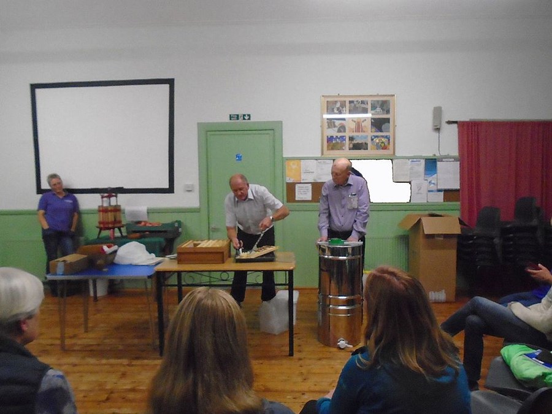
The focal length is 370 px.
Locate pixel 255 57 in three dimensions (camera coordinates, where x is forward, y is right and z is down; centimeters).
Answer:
(495, -27, -198)

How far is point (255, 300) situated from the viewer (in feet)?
15.2

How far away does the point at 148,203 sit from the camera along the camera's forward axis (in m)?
5.12

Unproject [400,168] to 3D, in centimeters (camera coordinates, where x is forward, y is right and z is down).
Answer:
(493, 164, -50)

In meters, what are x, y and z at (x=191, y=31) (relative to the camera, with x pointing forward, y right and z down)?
(4.96, -1.12, -2.33)

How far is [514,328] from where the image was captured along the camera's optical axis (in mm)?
2154

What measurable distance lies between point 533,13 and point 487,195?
236 centimetres

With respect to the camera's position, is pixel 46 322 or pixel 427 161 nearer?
pixel 46 322

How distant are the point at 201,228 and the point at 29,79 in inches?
124

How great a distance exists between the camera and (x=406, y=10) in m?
4.62

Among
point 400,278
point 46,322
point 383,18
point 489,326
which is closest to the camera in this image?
point 400,278

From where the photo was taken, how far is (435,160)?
194 inches

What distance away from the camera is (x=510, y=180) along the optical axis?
190 inches

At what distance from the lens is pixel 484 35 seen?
15.9 ft

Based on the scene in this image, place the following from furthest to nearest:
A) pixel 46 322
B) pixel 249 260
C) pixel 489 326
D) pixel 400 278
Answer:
pixel 46 322
pixel 249 260
pixel 489 326
pixel 400 278

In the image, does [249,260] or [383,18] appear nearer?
[249,260]

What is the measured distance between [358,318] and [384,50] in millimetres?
3497

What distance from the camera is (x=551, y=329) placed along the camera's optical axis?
202cm

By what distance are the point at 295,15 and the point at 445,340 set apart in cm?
457

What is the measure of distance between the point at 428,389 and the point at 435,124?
4.41m

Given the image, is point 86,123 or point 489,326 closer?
point 489,326

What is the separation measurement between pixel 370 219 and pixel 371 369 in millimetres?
3983

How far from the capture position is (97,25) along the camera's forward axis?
5.00m
